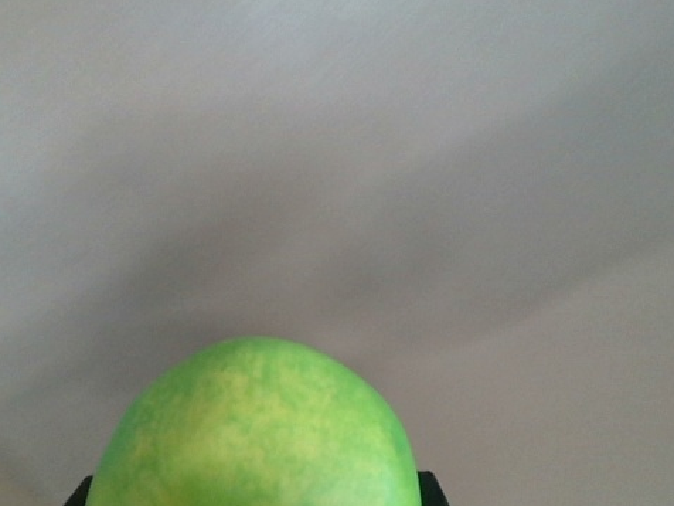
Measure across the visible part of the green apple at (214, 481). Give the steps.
Physical size ≈ 7.2 cm
Opposite edges: (92, 481), (417, 481)
Size in pixels = 417 − 92 = 325 px
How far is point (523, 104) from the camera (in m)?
0.216
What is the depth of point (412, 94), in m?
0.213
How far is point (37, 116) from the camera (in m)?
0.211
